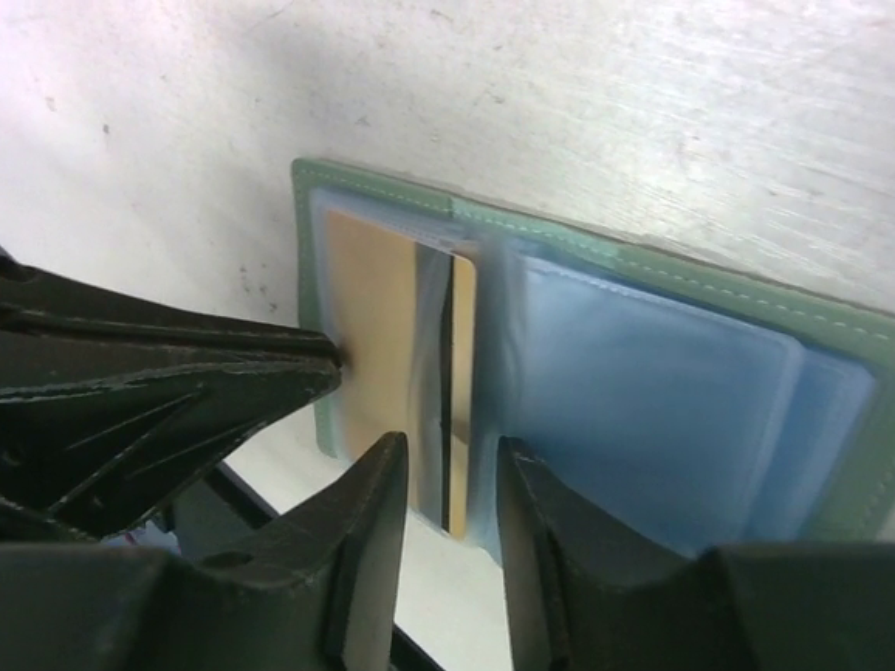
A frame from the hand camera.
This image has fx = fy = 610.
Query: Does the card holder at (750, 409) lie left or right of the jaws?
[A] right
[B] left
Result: [A]
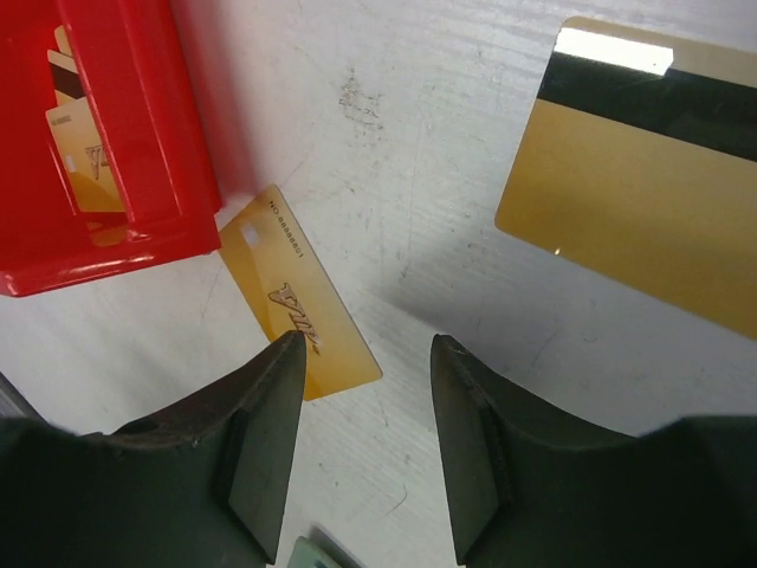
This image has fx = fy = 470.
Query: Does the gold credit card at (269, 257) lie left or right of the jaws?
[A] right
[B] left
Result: [B]
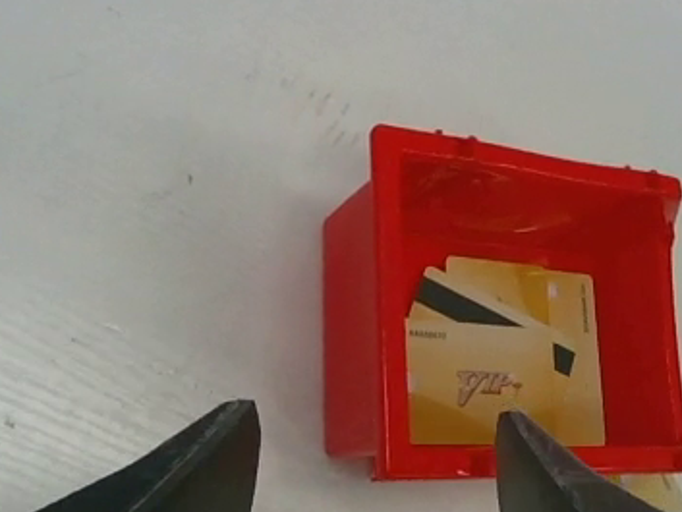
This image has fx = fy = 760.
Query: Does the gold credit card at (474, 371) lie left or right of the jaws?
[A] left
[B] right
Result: [B]
